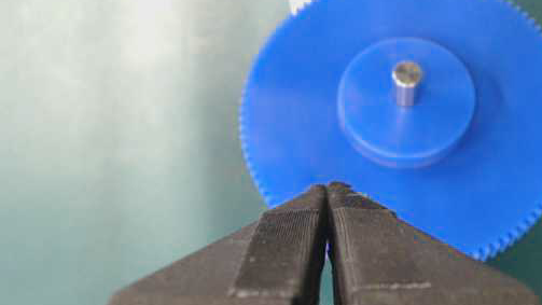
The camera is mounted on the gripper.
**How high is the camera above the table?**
32.1 cm

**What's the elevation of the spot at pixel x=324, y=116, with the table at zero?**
5.2 cm

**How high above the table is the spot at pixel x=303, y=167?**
5.0 cm

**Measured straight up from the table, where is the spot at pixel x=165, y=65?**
0.0 cm

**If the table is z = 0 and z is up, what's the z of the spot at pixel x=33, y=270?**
0.0 cm

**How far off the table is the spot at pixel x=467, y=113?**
6.0 cm

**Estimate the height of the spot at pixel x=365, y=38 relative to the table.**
5.4 cm

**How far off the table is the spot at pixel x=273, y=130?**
5.2 cm

